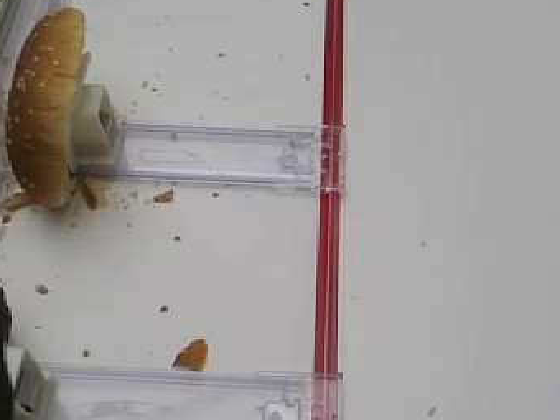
range to the spot at (37, 386):
32.9 centimeters
range to the spot at (60, 139):
34.0 centimeters
range to the spot at (509, 15):
46.5 centimeters
range to the spot at (359, 38):
45.6 centimeters
